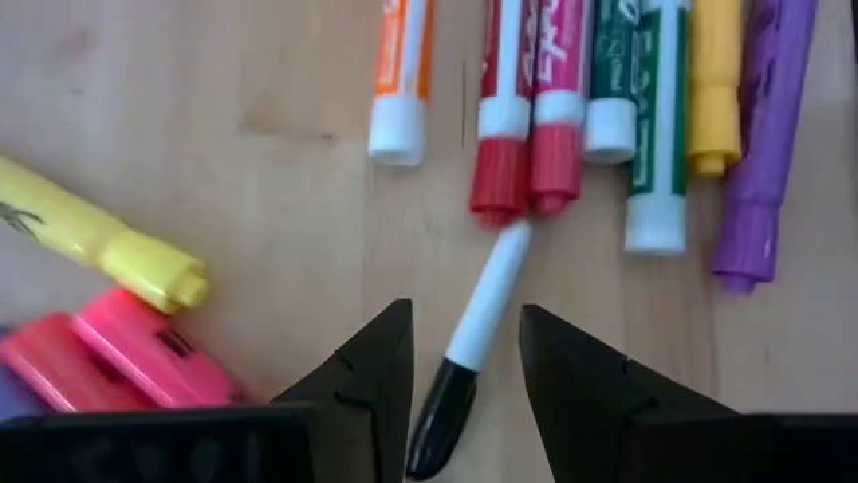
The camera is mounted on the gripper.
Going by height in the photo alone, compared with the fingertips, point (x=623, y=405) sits lower.
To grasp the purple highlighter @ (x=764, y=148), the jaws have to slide right.
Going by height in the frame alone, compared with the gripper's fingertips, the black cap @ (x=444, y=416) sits lower.
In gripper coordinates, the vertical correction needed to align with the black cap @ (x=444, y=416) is 4.5 centimeters down.
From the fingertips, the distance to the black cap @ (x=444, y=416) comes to 4.9 centimeters.
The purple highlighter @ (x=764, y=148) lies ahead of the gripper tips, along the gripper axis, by 5.4 centimeters.
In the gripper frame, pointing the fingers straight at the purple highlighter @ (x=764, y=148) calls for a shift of 10.4 centimeters right and 3.6 centimeters up.
